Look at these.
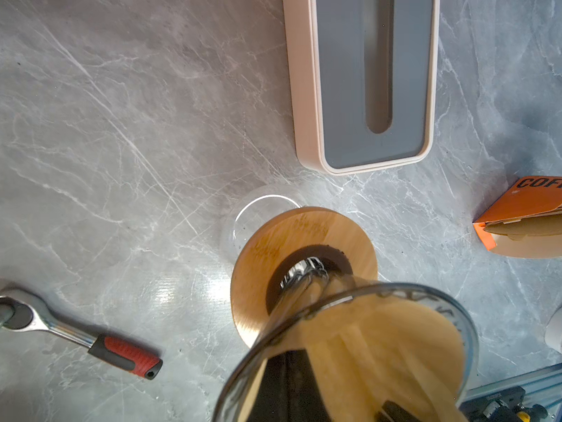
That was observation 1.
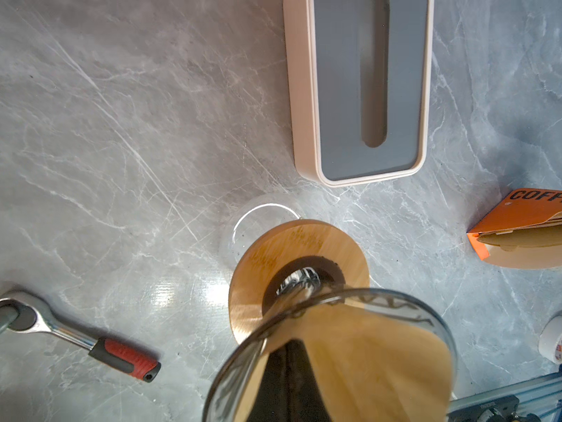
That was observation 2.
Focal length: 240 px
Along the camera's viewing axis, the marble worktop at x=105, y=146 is 0.21 meters out.
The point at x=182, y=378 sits 0.28 meters from the camera.
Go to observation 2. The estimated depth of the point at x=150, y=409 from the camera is 0.28 meters.
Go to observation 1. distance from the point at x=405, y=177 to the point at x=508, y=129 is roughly 0.19 meters
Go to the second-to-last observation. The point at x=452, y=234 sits 0.35 meters from the camera.
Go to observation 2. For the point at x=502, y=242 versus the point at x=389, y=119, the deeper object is the point at x=502, y=242.
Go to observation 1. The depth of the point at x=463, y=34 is 0.28 meters.
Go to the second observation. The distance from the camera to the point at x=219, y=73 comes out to 0.22 meters.
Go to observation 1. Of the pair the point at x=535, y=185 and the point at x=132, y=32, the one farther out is the point at x=535, y=185.
